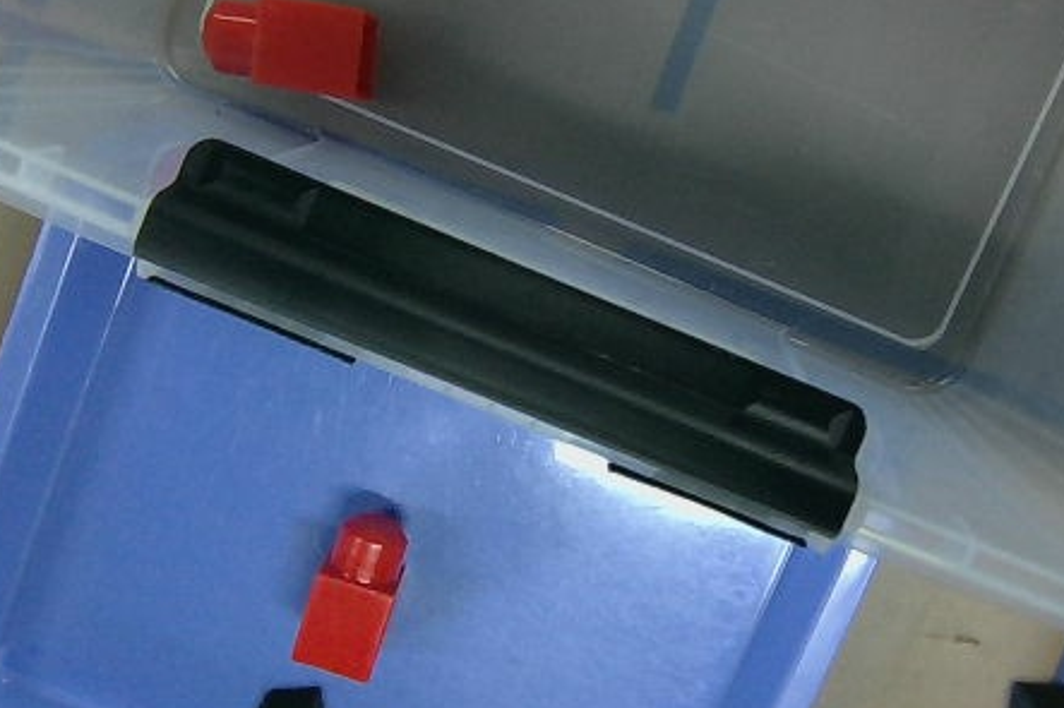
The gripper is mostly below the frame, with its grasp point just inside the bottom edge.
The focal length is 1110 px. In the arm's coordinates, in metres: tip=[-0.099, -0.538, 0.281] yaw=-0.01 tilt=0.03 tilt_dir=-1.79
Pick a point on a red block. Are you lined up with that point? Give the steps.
Red block: at (299, 44)
Spot straight below the gripper: (639, 474)
Offset right in the picture: about -0.112 m
Offset up in the picture: about 0.115 m
Picture right, in the arm's axes = (cos(yaw), sin(yaw)) = (cos(-0.01), sin(-0.01)) = (1.000, -0.010)
Picture up, in the arm's axes = (-sin(yaw), cos(yaw)) = (0.010, 1.000)
Move = offset right * picture right + offset up * picture up = -0.112 * (1.000, -0.010) + 0.115 * (0.010, 1.000) = (-0.111, 0.116) m
Target = tip + move = (-0.099, -0.538) + (-0.111, 0.116) = (-0.210, -0.422) m
Distance to move = sqrt((-0.111)^2 + 0.116^2) = 0.161 m
Lined up (within 0.02 m)? 0.161 >= 0.02, so no
